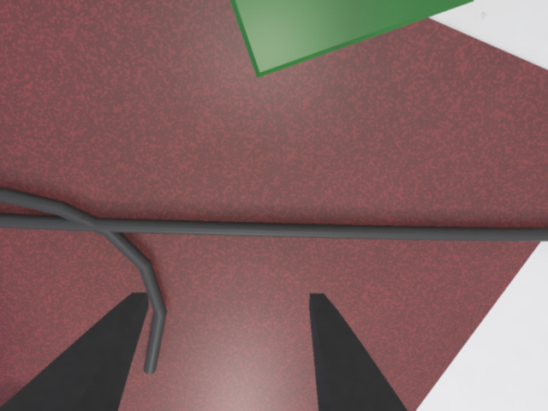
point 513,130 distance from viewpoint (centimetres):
18
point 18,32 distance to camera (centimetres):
16
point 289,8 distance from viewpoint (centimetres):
10
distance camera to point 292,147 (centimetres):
18
